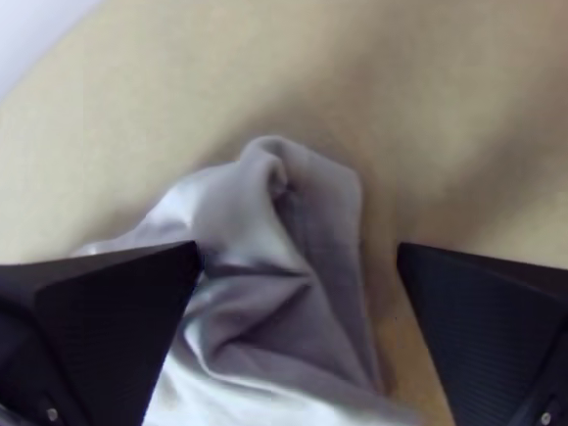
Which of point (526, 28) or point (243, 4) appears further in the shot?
point (243, 4)

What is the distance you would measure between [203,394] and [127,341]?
0.05m

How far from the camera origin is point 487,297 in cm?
6.2

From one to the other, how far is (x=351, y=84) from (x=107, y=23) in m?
0.15

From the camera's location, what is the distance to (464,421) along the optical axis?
6.7 cm

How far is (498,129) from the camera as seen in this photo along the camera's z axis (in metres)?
0.10

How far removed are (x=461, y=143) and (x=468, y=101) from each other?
16 millimetres

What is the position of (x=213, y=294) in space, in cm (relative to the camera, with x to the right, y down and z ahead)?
(-2.3, 2.7, 10.5)

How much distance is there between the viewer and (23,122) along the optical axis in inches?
7.76

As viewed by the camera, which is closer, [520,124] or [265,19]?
[520,124]

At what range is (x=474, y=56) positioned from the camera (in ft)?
0.34

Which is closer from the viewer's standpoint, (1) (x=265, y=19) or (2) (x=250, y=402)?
(2) (x=250, y=402)

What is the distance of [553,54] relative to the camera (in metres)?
0.09

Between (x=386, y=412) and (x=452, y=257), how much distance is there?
55 mm

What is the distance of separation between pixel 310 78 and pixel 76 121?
0.14 meters

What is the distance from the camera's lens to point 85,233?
0.567 ft

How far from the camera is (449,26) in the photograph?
0.10 meters

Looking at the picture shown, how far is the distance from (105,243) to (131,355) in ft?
0.28

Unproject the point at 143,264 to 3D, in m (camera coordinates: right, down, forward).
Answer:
(-0.035, 0.014, 0.078)

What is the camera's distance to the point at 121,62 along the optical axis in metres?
0.16

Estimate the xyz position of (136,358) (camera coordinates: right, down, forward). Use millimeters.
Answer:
(-37, 38, 74)
